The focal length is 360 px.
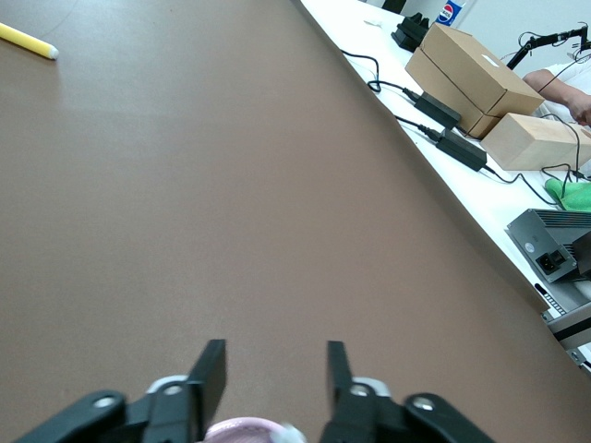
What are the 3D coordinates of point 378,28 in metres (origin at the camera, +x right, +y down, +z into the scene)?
(0.261, -0.646, 1.162)

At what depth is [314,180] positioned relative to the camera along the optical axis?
19.47 inches

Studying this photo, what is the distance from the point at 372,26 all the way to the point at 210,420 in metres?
1.278

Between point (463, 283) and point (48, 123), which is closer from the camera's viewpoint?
point (48, 123)

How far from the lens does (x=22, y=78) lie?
0.409 meters

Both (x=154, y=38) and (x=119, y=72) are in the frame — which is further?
(x=154, y=38)

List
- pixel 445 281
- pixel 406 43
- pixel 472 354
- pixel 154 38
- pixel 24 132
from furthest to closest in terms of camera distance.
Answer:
1. pixel 406 43
2. pixel 154 38
3. pixel 445 281
4. pixel 472 354
5. pixel 24 132

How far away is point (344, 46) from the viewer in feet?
3.009

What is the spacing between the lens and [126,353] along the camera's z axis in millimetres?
271

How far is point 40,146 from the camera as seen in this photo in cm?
35.9

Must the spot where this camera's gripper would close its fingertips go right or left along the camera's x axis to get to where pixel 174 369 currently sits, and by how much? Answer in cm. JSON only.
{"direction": "left", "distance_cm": 8.6}

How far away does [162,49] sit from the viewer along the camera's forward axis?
22.13 inches

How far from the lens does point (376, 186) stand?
0.543 m

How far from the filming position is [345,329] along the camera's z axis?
1.182 ft

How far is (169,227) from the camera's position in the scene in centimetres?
35.7

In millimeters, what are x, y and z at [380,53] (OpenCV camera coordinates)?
(233, -487, 1003)

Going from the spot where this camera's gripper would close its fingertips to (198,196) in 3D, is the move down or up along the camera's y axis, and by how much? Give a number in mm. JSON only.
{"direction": "up", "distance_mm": 95}

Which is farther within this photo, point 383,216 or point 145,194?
point 383,216

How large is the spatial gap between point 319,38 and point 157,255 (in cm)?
73.2

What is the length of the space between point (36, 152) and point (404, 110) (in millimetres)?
697

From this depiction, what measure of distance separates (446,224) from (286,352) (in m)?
0.351

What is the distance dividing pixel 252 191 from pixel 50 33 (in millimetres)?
358

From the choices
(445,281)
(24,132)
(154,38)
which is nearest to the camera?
(24,132)

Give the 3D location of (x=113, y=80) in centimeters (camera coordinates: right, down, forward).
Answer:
(-24.4, -19.1, 46.8)

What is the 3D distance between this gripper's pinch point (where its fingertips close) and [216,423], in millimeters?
139

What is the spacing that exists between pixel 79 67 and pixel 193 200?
25.3cm

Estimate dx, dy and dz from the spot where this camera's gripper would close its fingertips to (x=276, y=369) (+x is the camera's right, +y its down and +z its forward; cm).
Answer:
(-0.8, 6.2, 14.3)
